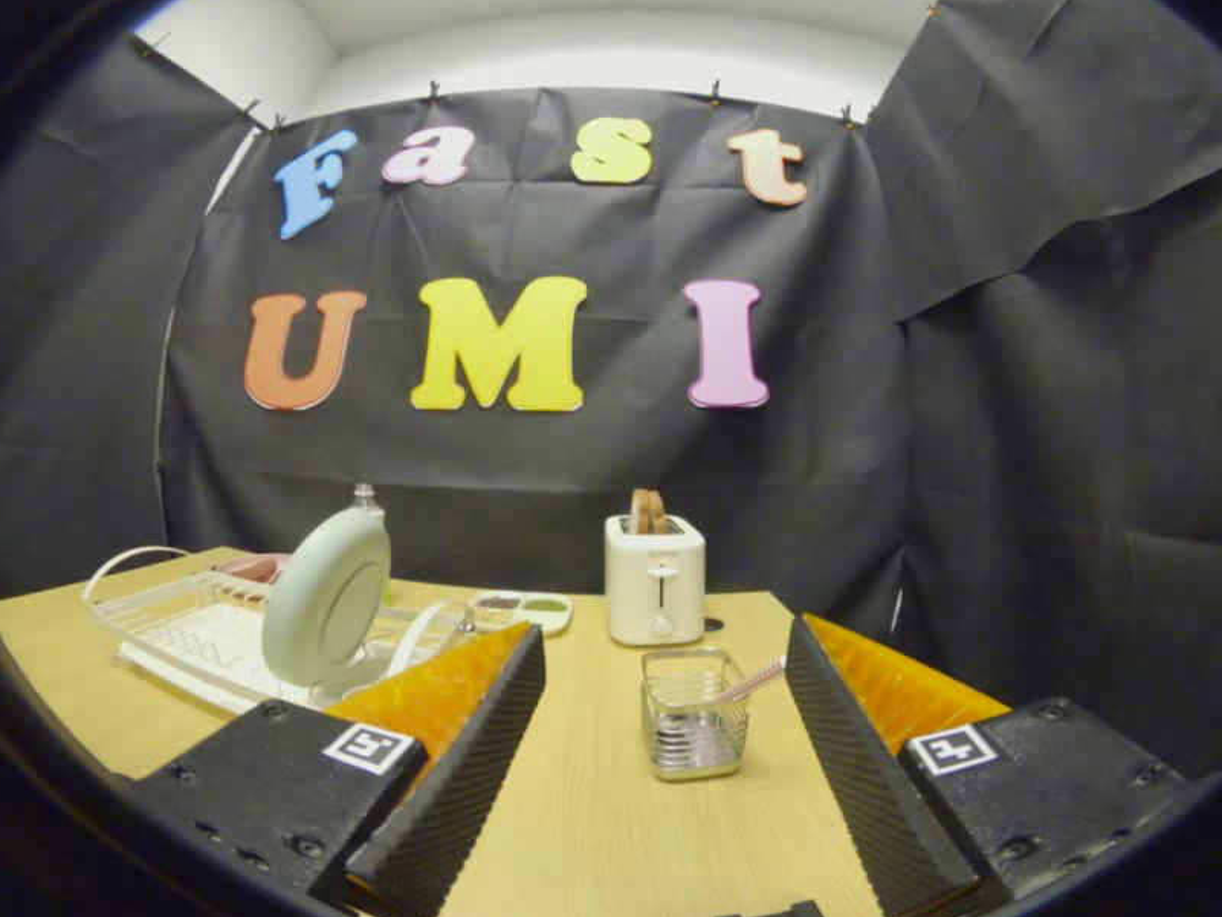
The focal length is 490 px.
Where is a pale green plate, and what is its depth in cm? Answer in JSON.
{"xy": [327, 598], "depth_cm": 29.3}
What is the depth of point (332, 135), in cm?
81.9
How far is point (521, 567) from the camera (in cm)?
87.3
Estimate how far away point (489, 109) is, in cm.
92.2
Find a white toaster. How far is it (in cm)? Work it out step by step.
Pixel: (654, 578)
Edge pixels: (605, 580), (704, 580)
Size in pixels = 704 − 605 = 99 px
Real size ≈ 12.3 cm
Distance from the camera = focal length × real size ÷ size in pixels = 490 × 12.3 ÷ 99 = 60.9 cm
